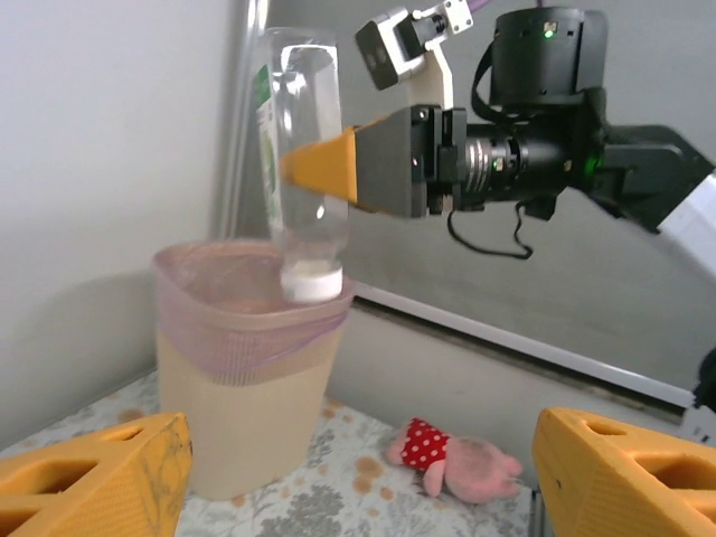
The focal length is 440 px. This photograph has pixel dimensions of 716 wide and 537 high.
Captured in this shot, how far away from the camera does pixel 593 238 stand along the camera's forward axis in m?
0.720

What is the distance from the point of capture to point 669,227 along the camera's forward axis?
1.001ft

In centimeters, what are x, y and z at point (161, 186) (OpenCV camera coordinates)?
(-35.2, -15.1, 80.6)

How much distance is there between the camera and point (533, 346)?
0.791 metres

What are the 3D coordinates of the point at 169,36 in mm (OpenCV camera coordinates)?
(-307, -388, 728)

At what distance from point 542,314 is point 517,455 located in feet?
0.997

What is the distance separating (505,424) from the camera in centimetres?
87.1

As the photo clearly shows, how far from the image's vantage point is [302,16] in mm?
831

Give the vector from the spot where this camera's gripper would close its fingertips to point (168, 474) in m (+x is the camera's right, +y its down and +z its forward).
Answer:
(-0.038, 0.005, -0.009)

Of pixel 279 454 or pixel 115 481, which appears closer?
pixel 115 481

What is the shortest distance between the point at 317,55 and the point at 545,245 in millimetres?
617

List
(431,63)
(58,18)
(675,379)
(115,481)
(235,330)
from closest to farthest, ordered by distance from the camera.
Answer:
(115,481), (431,63), (235,330), (58,18), (675,379)

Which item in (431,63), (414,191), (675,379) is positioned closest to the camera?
(414,191)

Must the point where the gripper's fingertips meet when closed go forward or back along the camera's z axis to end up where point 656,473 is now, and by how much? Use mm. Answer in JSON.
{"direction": "back", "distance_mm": 23}

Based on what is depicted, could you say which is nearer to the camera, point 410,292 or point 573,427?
point 573,427

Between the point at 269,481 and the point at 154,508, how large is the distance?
2.068ft

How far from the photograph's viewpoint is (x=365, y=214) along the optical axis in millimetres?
875

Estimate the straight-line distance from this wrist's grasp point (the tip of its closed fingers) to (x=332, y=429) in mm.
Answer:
742

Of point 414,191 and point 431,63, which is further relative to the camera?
point 431,63

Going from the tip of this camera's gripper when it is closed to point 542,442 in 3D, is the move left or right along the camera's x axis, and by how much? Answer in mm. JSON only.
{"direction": "right", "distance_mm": 37}

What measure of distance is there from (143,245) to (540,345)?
74.5 cm

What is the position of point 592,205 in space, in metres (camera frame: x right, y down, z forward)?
(0.388, -0.103, 0.709)

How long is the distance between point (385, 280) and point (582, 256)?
35.8 cm

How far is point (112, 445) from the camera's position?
76mm

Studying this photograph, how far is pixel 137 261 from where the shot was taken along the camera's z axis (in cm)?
80.6

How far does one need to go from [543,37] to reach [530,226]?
1.697ft

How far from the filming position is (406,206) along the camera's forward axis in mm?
246
